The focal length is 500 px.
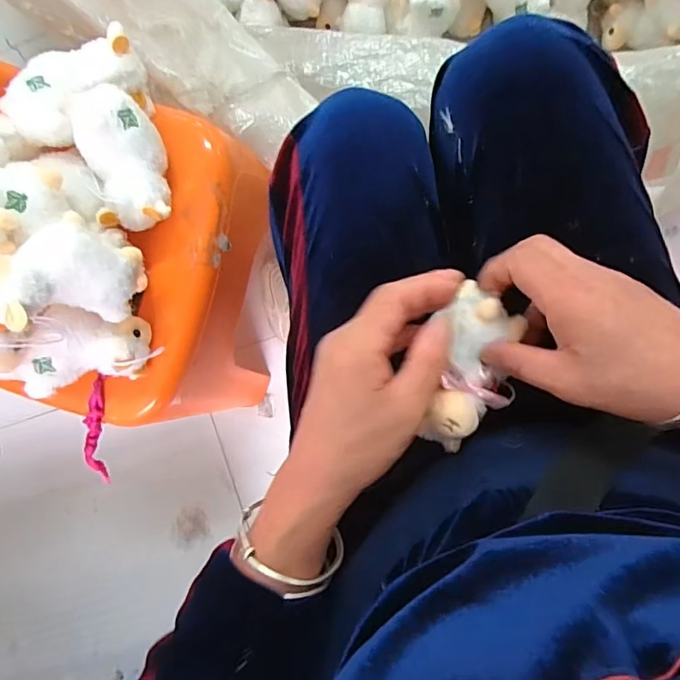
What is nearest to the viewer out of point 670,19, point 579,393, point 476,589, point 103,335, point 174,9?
point 476,589

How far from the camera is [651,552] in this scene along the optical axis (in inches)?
9.28

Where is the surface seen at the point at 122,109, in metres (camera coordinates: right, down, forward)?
(-0.186, -0.197, 0.427)

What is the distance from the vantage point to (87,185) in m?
0.458

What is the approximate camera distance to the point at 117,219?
0.455 m

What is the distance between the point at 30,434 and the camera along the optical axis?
909mm

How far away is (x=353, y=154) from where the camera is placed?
1.140ft

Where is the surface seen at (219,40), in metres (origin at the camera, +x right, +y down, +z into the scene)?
(-0.144, -0.356, 0.594)

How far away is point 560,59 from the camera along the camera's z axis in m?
0.311

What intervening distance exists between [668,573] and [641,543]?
1.7 cm

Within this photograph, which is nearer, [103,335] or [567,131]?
[567,131]

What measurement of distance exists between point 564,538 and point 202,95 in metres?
0.564

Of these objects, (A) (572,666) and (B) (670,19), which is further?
(B) (670,19)

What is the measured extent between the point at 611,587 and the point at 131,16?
67.1cm

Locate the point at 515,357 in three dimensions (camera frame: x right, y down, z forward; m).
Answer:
(0.108, 0.011, 0.306)

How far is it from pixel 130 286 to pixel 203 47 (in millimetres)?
333

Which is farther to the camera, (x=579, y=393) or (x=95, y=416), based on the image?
(x=95, y=416)

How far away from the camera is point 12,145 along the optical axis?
455 mm

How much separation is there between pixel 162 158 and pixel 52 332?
18.7cm

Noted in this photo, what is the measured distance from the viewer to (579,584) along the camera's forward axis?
0.742 ft

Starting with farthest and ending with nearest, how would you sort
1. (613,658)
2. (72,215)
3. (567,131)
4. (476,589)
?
(72,215)
(567,131)
(476,589)
(613,658)

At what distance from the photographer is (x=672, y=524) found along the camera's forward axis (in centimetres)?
27.5

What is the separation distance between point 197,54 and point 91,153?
0.719 ft
